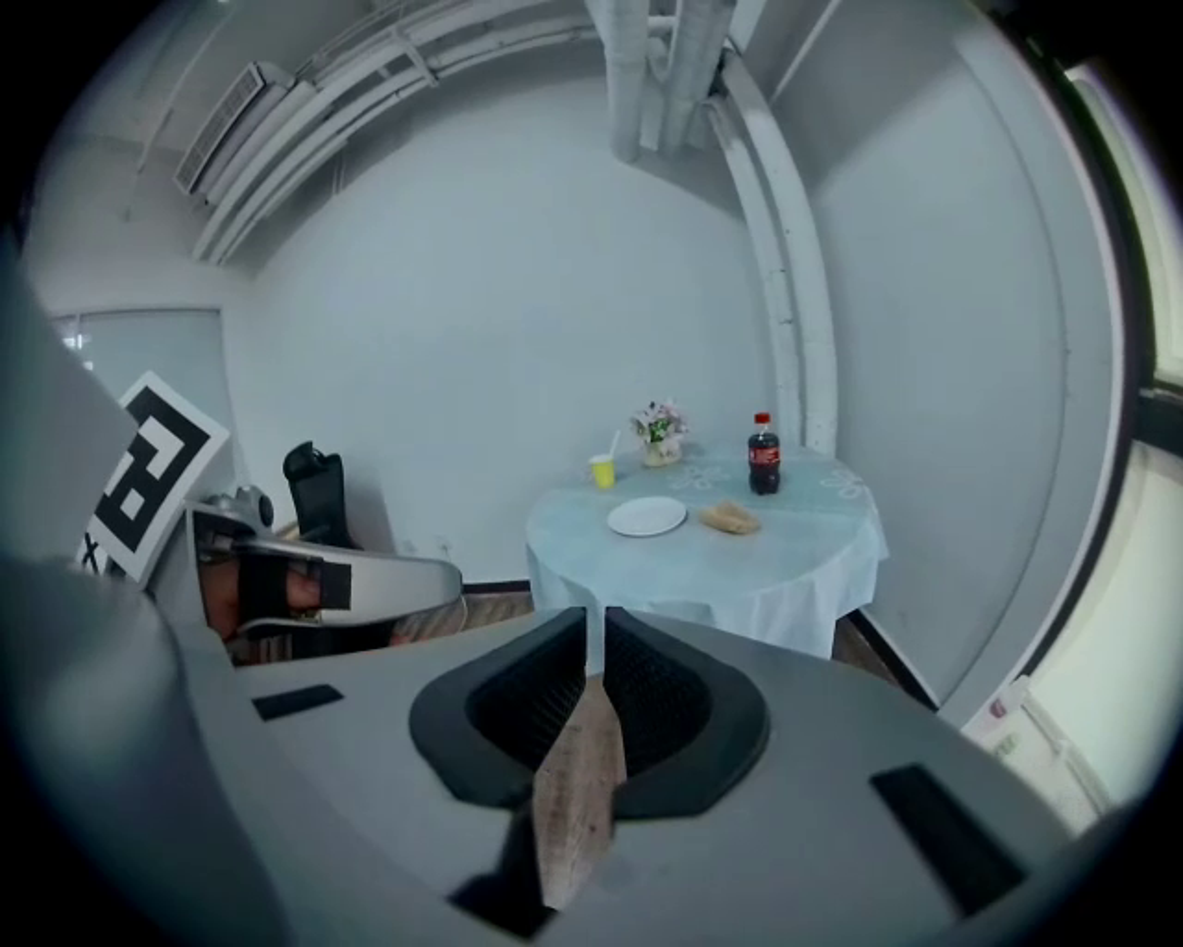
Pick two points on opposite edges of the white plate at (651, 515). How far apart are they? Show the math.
Actual size: about 15.2 cm
Edge pixels: (608, 521), (687, 512)
Apparent size = sqrt((687 - 608)^2 + (521 - 512)^2) = 80 px
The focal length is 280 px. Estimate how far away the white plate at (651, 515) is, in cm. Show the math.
Depth = focal length * actual size / apparent size = 280 * 15.2 / 80 = 53.2 cm
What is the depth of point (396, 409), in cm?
124.4
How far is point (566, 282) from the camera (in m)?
1.028
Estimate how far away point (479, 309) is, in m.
1.081
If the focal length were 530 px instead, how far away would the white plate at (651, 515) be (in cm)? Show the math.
Depth = focal length * actual size / apparent size = 530 * 15.2 / 80 = 100.7 cm
